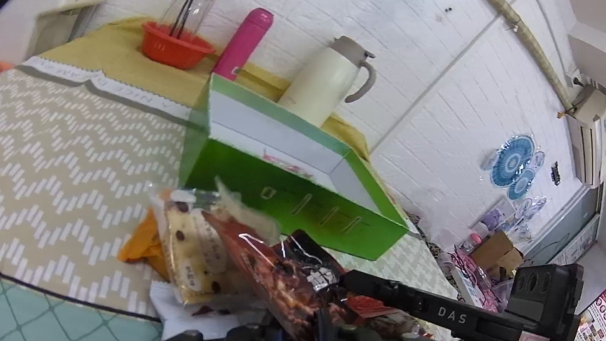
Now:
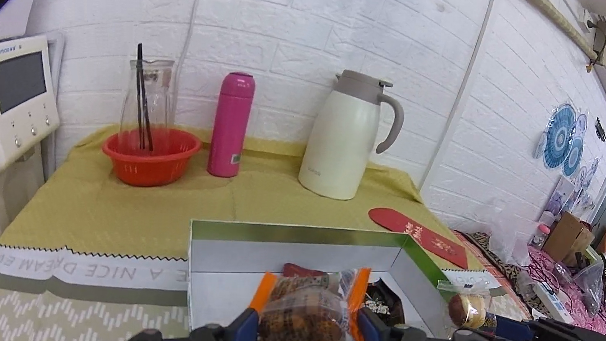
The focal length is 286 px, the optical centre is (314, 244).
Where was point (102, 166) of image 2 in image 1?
[130, 42]
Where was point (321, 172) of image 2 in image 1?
[296, 102]
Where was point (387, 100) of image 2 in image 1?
[366, 66]
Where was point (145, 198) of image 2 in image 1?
[163, 70]
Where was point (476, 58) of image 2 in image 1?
[454, 66]
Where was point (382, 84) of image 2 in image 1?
[367, 54]
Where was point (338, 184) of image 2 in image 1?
[307, 115]
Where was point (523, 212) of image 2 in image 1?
[459, 214]
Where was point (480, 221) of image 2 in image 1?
[416, 204]
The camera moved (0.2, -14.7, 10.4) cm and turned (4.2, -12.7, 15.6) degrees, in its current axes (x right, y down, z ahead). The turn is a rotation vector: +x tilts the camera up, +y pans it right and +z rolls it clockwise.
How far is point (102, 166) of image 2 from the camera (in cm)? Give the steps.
Match in image 1: (130, 42)
Lens distortion: too large to triangulate
Estimated depth ≈ 40.7 cm
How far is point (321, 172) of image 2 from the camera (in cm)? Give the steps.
Match in image 1: (296, 102)
Lens distortion: too large to triangulate
Estimated depth ≈ 54.9 cm
